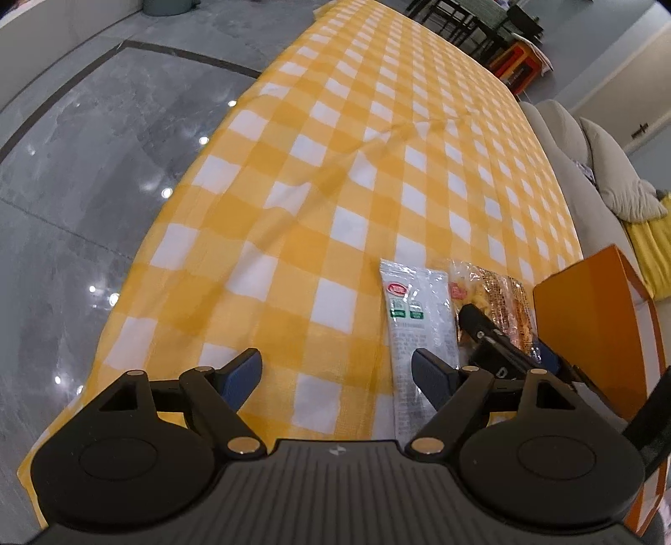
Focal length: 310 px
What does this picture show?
A black gripper is held over a table with a checked cloth, on which two plastic packets lie beside an open box, with a sofa and a shiny tiled floor around it.
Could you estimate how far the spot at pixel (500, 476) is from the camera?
1.8 inches
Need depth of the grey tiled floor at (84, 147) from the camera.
21.1 inches
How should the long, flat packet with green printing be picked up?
Grip it gently by its edges so that the thin plastic doesn't tear.
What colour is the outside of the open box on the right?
The outside of the box is orange-brown.
